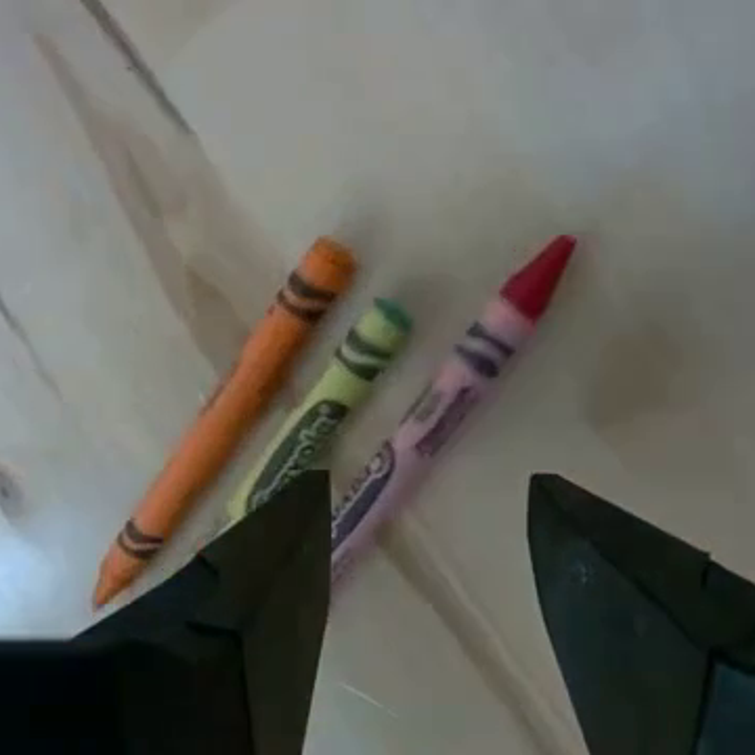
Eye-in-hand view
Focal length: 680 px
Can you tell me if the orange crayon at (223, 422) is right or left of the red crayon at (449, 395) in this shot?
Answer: Left
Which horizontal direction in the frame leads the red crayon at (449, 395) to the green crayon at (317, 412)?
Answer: Left
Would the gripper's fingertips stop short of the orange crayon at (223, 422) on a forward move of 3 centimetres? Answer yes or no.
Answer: No
